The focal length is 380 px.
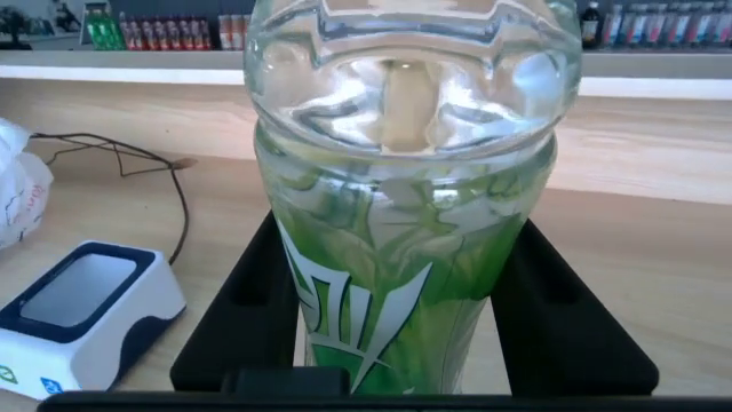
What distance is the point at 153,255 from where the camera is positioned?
312 mm

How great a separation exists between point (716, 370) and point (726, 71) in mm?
265

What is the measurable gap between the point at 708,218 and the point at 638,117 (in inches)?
5.72

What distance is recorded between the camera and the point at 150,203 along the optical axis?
532 millimetres

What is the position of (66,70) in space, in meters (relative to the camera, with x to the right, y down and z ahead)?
(-0.429, -0.191, 0.543)

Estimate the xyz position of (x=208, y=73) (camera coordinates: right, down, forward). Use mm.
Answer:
(-187, -157, 457)

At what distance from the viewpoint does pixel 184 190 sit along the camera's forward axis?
559 mm

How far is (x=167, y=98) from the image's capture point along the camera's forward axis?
2.062ft

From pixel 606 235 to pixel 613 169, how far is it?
0.10 meters

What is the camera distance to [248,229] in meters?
0.46

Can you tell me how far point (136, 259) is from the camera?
31.2 cm

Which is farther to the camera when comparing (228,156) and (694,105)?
(228,156)

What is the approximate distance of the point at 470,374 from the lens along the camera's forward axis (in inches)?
11.06

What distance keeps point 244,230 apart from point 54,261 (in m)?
0.21

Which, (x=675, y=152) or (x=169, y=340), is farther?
(x=675, y=152)

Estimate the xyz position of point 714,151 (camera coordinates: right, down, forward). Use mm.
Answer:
(400, -56, 418)

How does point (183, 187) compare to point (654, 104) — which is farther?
point (183, 187)

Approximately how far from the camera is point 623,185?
472 millimetres

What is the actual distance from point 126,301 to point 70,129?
0.64m

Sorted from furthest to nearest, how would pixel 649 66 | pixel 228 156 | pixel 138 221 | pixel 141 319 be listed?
pixel 228 156 > pixel 138 221 > pixel 649 66 > pixel 141 319

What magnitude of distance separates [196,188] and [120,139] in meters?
0.26

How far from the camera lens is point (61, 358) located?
240 millimetres

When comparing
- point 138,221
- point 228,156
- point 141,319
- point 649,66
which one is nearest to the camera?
point 141,319
